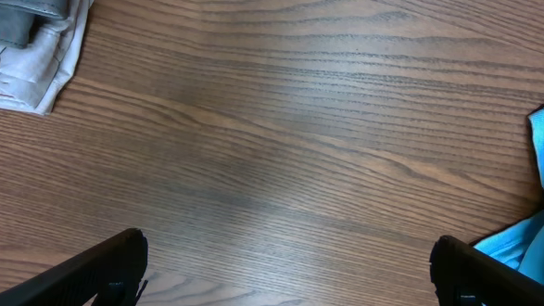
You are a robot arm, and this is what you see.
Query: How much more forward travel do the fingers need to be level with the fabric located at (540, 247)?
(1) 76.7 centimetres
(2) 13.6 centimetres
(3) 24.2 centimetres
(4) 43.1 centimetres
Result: (2)
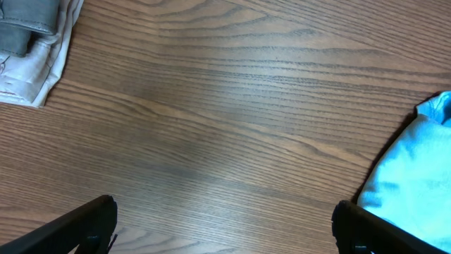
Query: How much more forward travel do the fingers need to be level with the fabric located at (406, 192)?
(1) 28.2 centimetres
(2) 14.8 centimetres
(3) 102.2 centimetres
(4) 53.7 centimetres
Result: (2)
